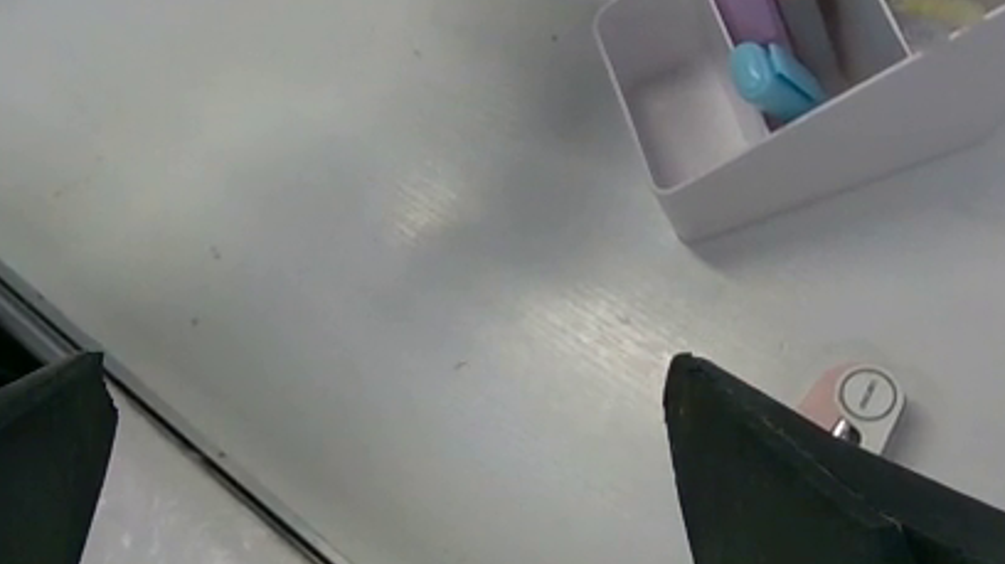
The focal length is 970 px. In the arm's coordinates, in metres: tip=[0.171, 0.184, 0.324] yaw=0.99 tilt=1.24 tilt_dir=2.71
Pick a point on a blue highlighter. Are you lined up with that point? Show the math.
Blue highlighter: pixel (777, 87)
Where the gripper would land if lowered straight down: (687, 517)
Offset right in the picture ~ 0.059 m
Offset up in the picture ~ 0.140 m
Picture right, in the arm's axes = (cos(yaw), sin(yaw)) = (cos(0.99), sin(0.99)) = (0.549, 0.836)
Picture up, in the arm's axes = (-sin(yaw), cos(yaw)) = (-0.836, 0.549)
Move = offset right * picture right + offset up * picture up = 0.059 * (0.549, 0.836) + 0.140 * (-0.836, 0.549) = (-0.085, 0.126) m
Goal = tip + move = (0.171, 0.184) + (-0.085, 0.126) = (0.086, 0.310) m
Distance to move = sqrt((-0.085)**2 + 0.126**2) = 0.152 m
Lined up (within 0.02 m)? 0.152 >= 0.02, so no
